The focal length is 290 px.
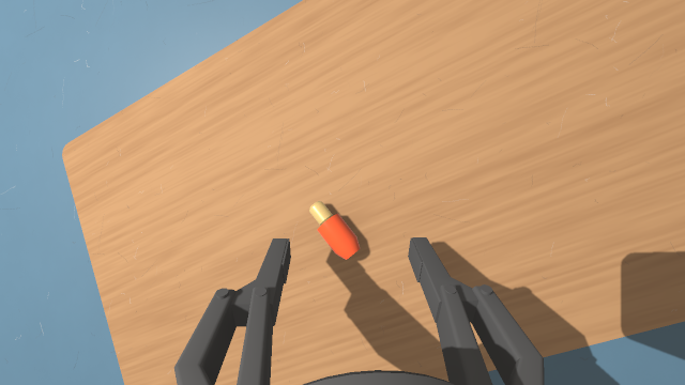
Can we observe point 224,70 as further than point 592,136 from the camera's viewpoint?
Yes

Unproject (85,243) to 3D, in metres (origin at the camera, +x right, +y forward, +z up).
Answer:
(-0.215, 0.244, -0.043)

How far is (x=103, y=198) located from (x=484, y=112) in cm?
29.3

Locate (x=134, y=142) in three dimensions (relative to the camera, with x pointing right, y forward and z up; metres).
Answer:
(-0.167, 0.234, 0.040)

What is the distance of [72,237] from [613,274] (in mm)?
384

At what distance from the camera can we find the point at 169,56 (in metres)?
0.229

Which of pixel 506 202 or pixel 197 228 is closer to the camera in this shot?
pixel 506 202

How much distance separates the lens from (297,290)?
7.70 inches

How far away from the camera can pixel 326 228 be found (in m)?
0.174

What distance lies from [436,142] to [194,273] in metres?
0.193

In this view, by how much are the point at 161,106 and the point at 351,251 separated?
0.188m

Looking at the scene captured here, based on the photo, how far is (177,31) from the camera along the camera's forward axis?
0.749ft

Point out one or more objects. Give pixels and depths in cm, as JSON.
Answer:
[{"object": "plug", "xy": [335, 231], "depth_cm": 17.3}]

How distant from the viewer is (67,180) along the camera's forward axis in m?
0.251

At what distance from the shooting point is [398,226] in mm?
181

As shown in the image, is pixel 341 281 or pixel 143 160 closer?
pixel 341 281

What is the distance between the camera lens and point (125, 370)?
22.8 centimetres

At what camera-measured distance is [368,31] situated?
19.0 centimetres
